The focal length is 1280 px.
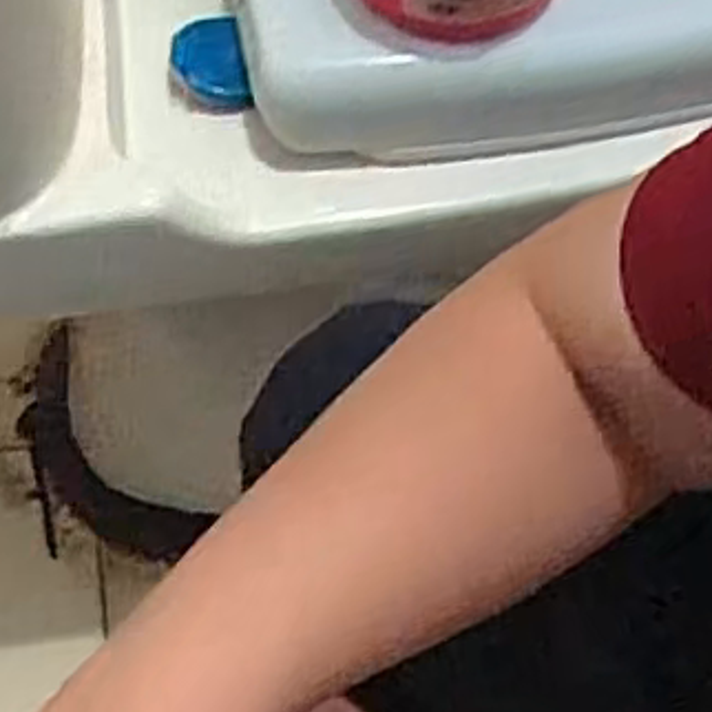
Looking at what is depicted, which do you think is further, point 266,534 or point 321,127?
point 321,127

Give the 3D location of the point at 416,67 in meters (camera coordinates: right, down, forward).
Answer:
(0.029, -0.138, 0.609)

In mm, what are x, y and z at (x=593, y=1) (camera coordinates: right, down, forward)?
(111, -166, 601)

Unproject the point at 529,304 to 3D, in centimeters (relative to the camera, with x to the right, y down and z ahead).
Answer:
(5.3, -1.6, 39.9)

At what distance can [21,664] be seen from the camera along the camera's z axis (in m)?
0.91

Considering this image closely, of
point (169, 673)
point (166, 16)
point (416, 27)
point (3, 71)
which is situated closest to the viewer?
point (169, 673)

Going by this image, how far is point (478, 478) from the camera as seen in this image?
0.38 m

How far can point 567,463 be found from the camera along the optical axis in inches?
15.21

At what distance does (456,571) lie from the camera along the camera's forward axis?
37.8 centimetres

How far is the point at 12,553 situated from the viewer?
3.102ft

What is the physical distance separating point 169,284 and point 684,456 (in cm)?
29.6

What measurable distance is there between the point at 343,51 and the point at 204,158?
8.5 centimetres

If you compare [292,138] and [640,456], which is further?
[292,138]

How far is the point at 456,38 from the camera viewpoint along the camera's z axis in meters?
0.60

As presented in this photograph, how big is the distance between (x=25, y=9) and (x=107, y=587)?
523mm

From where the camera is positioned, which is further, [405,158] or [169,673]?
[405,158]

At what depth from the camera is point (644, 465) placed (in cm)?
40.3

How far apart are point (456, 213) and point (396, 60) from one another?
0.08m

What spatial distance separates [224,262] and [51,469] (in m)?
0.43

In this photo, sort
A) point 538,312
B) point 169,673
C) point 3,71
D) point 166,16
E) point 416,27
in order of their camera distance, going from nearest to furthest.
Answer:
point 169,673
point 538,312
point 3,71
point 416,27
point 166,16

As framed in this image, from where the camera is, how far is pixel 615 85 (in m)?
0.63

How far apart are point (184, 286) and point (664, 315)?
1.013 ft

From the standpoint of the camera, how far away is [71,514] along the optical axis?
968mm
